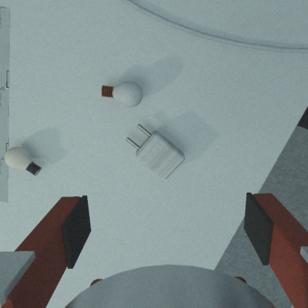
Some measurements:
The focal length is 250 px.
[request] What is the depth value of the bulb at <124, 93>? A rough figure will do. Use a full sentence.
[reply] Relative to the camera, the bulb at <124, 93> sits at a depth of 24 centimetres.
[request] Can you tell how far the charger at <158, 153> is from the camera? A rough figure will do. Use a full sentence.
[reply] In this image, the depth of the charger at <158, 153> is roughly 27 centimetres.
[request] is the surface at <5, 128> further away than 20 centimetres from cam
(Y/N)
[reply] Y
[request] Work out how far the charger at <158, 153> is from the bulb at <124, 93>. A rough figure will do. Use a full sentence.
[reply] The distance from the charger at <158, 153> to the bulb at <124, 93> is 7 centimetres.
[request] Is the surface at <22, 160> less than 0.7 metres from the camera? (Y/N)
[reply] Y
